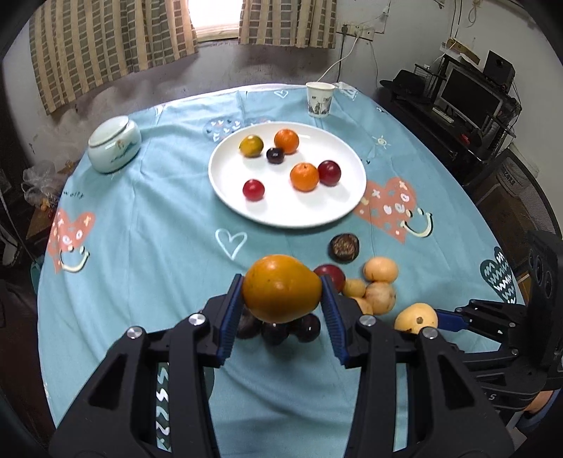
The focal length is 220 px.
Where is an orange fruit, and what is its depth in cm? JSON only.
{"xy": [282, 287], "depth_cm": 9.9}
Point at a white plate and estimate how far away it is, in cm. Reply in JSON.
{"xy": [310, 211], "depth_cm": 31.1}
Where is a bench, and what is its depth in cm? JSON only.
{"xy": [148, 218], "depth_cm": 29.1}
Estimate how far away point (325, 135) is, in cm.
39.3
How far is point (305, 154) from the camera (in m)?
0.388
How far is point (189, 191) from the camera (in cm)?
32.8
